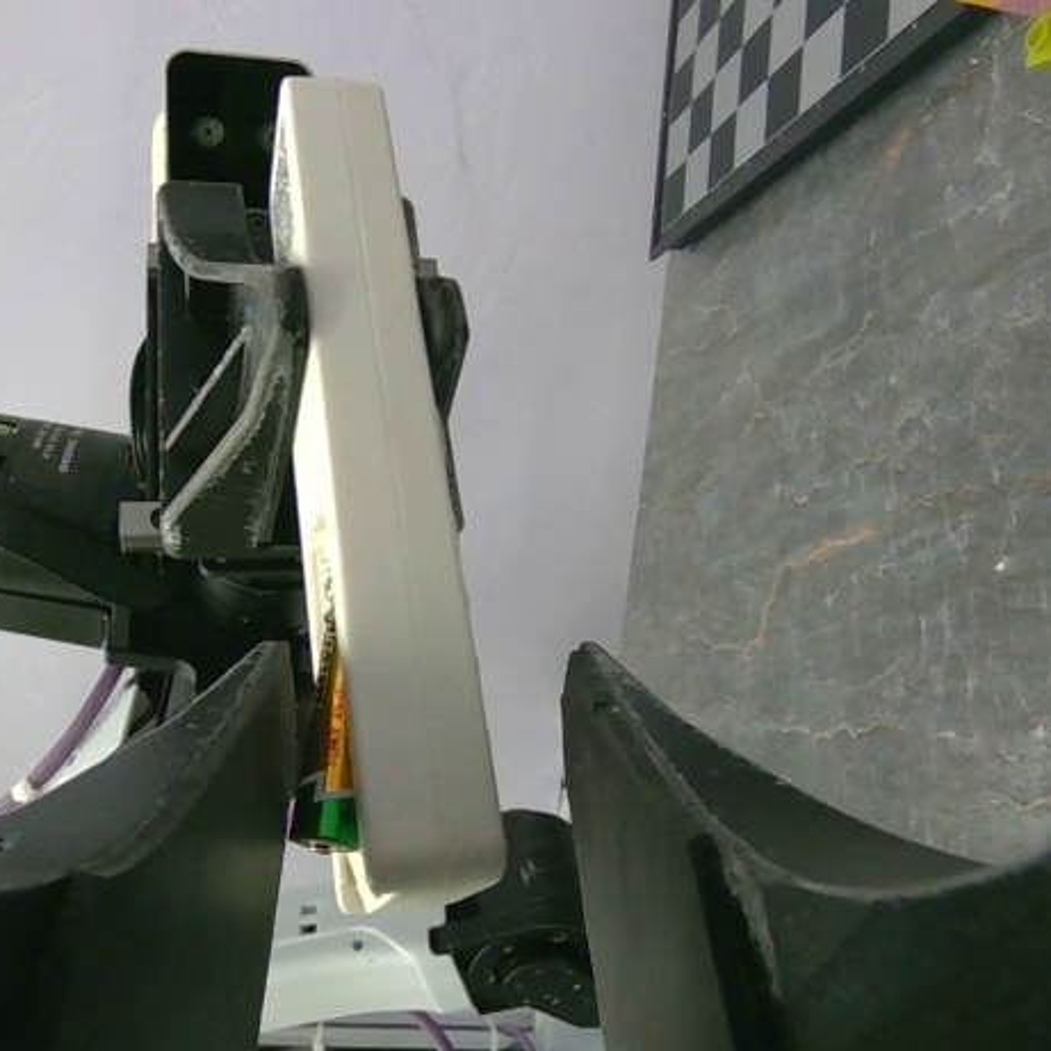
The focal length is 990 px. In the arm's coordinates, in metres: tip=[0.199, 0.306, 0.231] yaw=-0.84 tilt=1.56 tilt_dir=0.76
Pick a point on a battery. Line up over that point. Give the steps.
Battery: at (329, 787)
Going straight down, the gripper lands at: (429, 661)
Offset right in the image ≈ -0.002 m
Offset up in the image ≈ -0.021 m
Image right, in the arm's axes = (cos(yaw), sin(yaw)) = (cos(-0.84), sin(-0.84)) = (0.667, -0.745)
Image up, in the arm's axes = (-sin(yaw), cos(yaw)) = (0.745, 0.667)
Move = offset right × image right + offset up × image up = -0.002 × (0.667, -0.745) + (-0.021) × (0.745, 0.667) = (-0.017, -0.013) m
Target = tip + move = (0.199, 0.306) + (-0.017, -0.013) = (0.182, 0.293) m
Distance to move = √((-0.017)² + (-0.013)²) = 0.021 m
Lined up before moving (within 0.02 m)? 0.021 ≥ 0.02, so no
